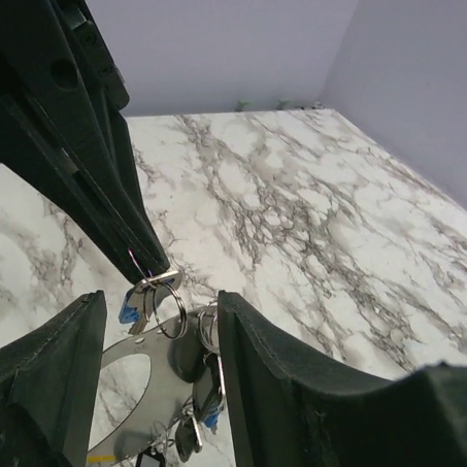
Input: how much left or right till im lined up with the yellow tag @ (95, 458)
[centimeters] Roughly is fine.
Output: Probably 4cm to the left.
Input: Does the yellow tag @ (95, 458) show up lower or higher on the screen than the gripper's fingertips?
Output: In the image, the yellow tag @ (95, 458) appears lower than the gripper's fingertips.
